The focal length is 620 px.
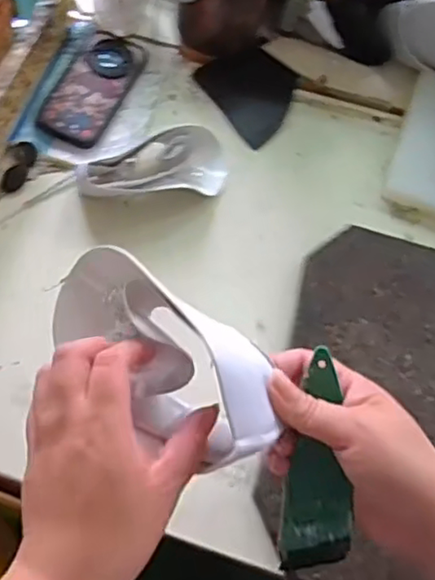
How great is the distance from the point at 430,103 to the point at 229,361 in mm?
531

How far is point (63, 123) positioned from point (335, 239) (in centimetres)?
33.0

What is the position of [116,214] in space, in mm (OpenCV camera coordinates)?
(-113, -84, 678)

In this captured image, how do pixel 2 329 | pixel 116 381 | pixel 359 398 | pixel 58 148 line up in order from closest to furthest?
pixel 116 381 < pixel 359 398 < pixel 2 329 < pixel 58 148

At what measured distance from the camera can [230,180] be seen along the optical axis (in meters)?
0.69

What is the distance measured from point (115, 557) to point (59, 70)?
57.6 centimetres

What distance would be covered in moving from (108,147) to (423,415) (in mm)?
420

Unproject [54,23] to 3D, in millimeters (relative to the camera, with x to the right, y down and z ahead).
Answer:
(-192, -315, 681)

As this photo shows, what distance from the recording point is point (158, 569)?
1.01 metres

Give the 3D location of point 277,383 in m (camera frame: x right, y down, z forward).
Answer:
(0.033, 0.052, 0.378)

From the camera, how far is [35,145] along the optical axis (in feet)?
2.23

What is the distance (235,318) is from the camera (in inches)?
25.89

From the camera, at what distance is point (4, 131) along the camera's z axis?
2.158 feet

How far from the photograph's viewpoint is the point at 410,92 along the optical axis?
0.79 meters

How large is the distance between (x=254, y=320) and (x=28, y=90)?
1.196 ft

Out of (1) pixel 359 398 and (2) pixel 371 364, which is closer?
(1) pixel 359 398

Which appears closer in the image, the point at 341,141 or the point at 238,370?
the point at 238,370

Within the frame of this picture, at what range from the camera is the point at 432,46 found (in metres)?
0.77

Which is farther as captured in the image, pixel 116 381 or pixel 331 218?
pixel 331 218

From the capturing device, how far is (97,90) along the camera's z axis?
72.2 centimetres

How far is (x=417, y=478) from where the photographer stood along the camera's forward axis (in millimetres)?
359

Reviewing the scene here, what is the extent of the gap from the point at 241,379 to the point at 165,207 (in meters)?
0.36

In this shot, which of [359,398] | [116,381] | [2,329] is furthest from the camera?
[2,329]
